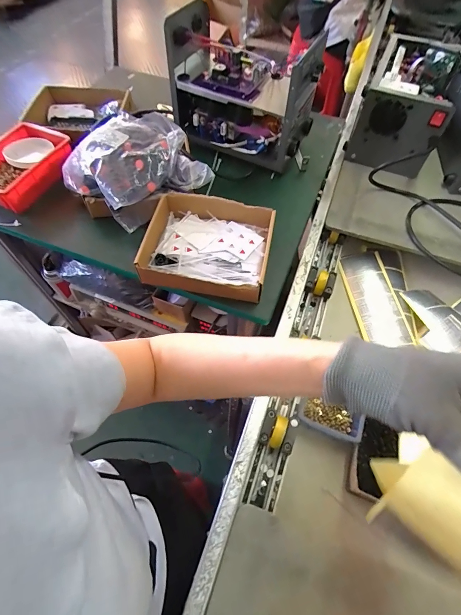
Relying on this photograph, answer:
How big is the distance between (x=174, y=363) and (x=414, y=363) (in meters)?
0.216

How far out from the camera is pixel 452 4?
4.299 feet

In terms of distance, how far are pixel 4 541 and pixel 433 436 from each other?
0.807ft

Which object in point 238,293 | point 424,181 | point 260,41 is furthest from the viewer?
point 260,41

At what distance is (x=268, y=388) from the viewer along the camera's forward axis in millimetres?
284

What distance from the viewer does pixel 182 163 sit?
64.8cm

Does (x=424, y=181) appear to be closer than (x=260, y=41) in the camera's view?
Yes

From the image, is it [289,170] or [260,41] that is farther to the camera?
[260,41]

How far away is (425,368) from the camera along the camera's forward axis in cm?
20.6

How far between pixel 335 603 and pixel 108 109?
3.361ft

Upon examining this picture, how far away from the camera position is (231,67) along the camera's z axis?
671 mm

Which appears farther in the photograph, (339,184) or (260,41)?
(260,41)

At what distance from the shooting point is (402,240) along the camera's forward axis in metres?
0.656

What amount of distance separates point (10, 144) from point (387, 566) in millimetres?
1007

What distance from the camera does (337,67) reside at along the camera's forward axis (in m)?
1.693

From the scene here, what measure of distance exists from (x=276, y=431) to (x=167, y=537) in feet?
0.699

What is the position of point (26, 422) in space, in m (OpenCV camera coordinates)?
(-0.115, 0.065, 0.183)

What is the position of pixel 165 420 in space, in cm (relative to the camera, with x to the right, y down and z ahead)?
(-24.4, 42.1, 120.8)

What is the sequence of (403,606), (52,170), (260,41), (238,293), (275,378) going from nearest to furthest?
(275,378)
(403,606)
(238,293)
(52,170)
(260,41)

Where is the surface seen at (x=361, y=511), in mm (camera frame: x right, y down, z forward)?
(185, 288, 457)

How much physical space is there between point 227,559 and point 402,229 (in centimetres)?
64.3

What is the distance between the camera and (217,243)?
0.606 m

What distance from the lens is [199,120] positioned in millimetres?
735
